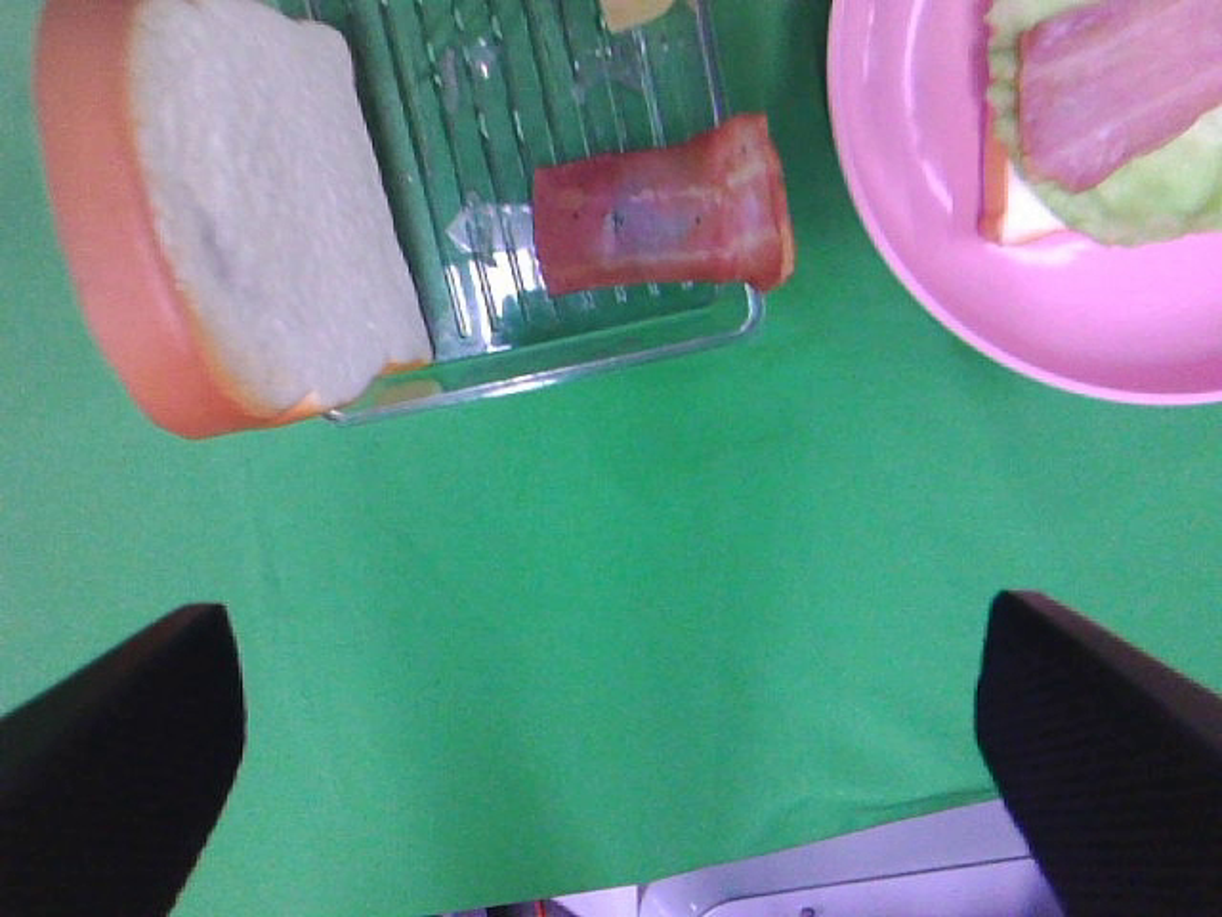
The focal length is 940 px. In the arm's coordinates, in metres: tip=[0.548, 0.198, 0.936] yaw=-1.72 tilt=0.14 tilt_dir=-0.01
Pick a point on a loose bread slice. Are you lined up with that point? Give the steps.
Loose bread slice: pixel (249, 211)
Where the gripper would land: (608, 378)
Offset right in the picture ≈ -0.080 m
Offset up in the picture ≈ 0.054 m
Picture right, in the arm's axes = (cos(yaw), sin(yaw)) = (cos(-1.72), sin(-1.72)) = (-0.149, -0.989)
Picture up, in the arm's axes = (-sin(yaw), cos(yaw)) = (0.989, -0.149)
Move = offset right × picture right + offset up × picture up = -0.080 × (-0.149, -0.989) + 0.054 × (0.989, -0.149) = (0.065, 0.071) m
Target = tip + move = (0.548, 0.198) + (0.065, 0.071) = (0.613, 0.269) m
Length of the move = √(0.065² + 0.071²) = 0.096 m
Lined up (within 0.02 m)? 0.096 ≥ 0.02, so no
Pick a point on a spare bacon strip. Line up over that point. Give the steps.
Spare bacon strip: pixel (659, 199)
Where the gripper would land: (608, 378)
Offset right in the picture ≈ 0.014 m
Offset up in the picture ≈ 0.059 m
Picture right, in the arm's axes = (cos(yaw), sin(yaw)) = (cos(-1.72), sin(-1.72)) = (-0.149, -0.989)
Picture up, in the arm's axes = (-sin(yaw), cos(yaw)) = (0.989, -0.149)
Move = offset right × picture right + offset up × picture up = 0.014 × (-0.149, -0.989) + 0.059 × (0.989, -0.149) = (0.056, -0.023) m
Target = tip + move = (0.548, 0.198) + (0.056, -0.023) = (0.604, 0.175) m
Length of the move = √(0.056² + (-0.023)²) = 0.061 m
Lined up to begin with (within 0.02 m)? 0.061 ≥ 0.02, so no
